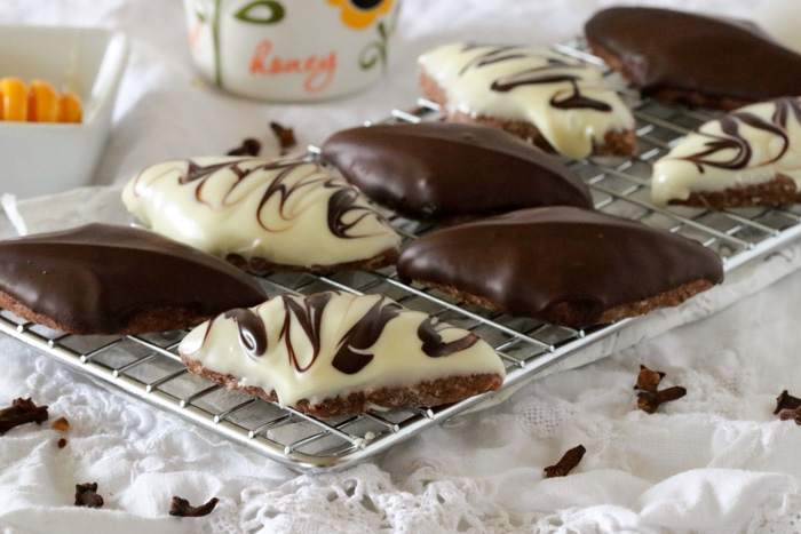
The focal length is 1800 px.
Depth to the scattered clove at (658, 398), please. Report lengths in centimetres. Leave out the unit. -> 46.9
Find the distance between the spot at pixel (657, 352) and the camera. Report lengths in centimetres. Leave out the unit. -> 49.5
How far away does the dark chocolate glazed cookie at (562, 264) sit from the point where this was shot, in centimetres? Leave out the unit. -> 48.0
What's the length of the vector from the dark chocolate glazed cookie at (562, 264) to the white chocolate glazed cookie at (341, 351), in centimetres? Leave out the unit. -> 7.2
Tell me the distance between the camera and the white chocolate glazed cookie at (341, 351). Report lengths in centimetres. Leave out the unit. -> 44.3
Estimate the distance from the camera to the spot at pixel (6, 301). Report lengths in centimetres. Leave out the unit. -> 47.4
